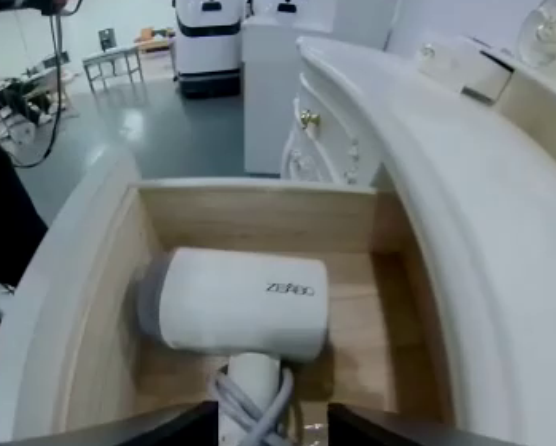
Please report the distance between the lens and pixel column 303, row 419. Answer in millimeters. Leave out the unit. 144
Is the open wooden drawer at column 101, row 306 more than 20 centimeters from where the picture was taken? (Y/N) N
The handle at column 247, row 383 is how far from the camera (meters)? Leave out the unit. 0.118
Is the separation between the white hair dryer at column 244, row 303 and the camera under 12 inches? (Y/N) Y
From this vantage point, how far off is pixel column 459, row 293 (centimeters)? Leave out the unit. 7.9
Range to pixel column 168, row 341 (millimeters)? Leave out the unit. 133
